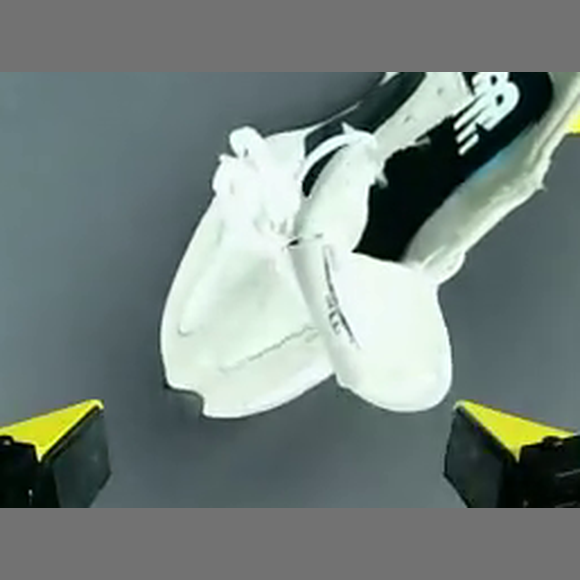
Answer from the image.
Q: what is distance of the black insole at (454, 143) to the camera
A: 237 millimeters
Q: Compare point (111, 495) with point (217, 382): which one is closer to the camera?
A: point (217, 382)
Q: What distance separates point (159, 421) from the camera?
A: 279 millimeters
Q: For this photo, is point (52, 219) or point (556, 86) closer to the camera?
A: point (556, 86)
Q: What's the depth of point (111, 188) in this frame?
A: 254 millimeters
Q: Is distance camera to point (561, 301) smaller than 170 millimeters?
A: no
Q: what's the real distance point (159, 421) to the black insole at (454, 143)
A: 236 millimeters
